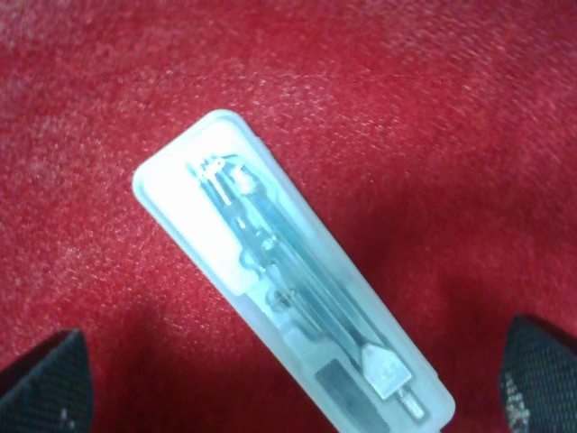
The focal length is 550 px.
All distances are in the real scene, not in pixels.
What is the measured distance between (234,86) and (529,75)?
0.091 m

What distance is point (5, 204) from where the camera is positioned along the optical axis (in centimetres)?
15.1

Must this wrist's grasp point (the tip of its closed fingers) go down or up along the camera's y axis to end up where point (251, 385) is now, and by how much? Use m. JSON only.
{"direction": "down", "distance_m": 0.023}

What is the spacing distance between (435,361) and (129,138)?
0.401 ft

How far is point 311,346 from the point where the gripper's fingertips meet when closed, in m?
0.044

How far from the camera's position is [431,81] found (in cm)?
16.5

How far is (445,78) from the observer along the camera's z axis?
0.544 ft

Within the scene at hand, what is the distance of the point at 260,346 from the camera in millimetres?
175

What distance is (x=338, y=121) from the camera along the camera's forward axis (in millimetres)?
162

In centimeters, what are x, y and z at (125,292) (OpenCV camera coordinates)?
(-4.9, 2.2, 16.2)

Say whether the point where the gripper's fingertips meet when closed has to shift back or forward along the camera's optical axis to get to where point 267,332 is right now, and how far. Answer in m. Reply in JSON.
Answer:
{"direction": "forward", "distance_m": 0.041}

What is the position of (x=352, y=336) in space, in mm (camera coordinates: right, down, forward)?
(18, 36, 167)

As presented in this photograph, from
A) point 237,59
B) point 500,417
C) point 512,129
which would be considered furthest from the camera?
point 500,417

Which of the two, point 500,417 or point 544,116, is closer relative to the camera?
point 544,116

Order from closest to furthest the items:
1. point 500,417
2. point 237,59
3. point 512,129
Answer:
point 237,59 < point 512,129 < point 500,417

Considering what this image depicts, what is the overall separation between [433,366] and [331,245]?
6.1 cm

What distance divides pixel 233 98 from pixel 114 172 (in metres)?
0.039

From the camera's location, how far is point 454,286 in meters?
0.182

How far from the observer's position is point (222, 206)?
151 millimetres

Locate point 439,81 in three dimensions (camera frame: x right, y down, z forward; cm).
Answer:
(4.4, -4.2, 16.6)

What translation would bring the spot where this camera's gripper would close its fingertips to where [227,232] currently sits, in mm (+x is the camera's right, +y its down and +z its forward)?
(-22, -27, 29)

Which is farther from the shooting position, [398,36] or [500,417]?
[500,417]

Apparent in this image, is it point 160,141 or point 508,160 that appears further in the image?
point 508,160

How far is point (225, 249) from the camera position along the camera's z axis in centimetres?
15.4

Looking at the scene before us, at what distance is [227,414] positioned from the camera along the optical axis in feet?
0.582

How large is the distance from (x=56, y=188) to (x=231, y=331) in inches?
2.61

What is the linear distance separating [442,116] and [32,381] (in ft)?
0.429
